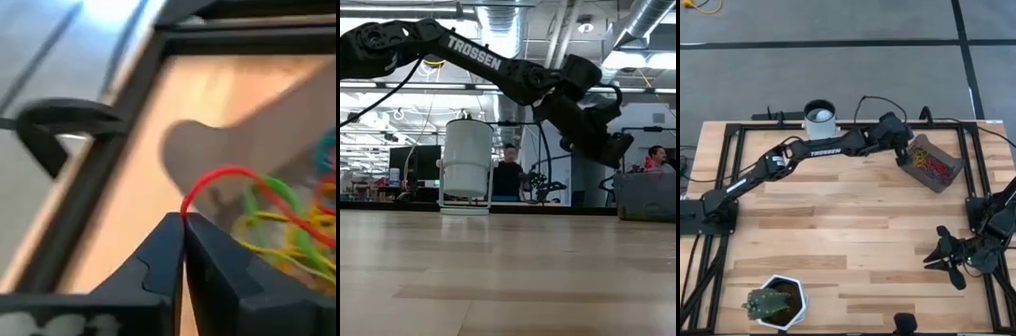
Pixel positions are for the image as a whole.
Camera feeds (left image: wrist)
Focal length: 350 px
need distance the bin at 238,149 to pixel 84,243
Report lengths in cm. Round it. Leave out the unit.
12
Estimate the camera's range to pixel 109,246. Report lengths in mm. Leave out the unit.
218
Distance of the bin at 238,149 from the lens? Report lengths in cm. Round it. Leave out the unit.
23
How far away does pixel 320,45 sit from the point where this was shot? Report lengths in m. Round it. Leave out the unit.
0.26
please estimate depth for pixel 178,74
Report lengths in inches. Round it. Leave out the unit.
12
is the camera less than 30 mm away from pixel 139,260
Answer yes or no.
no
